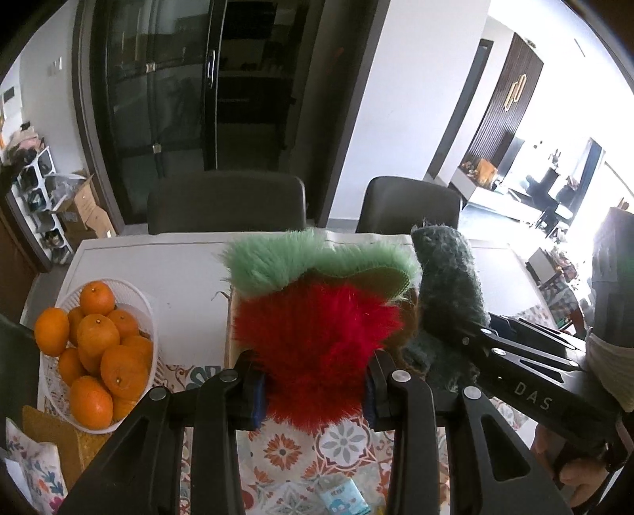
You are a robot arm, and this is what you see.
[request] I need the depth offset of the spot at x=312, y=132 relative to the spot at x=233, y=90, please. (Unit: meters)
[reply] -0.83
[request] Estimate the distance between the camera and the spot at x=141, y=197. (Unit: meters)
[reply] 1.27
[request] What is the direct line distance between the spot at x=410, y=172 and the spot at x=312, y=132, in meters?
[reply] 0.67
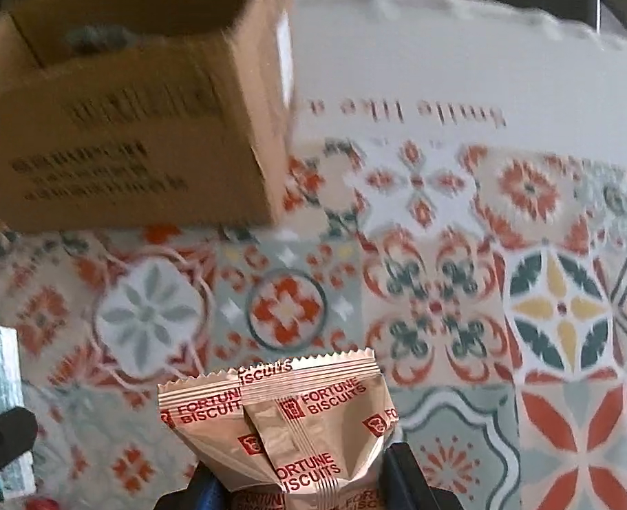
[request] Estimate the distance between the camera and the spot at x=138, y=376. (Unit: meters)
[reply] 0.24
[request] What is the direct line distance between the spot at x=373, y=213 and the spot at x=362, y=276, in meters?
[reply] 0.05
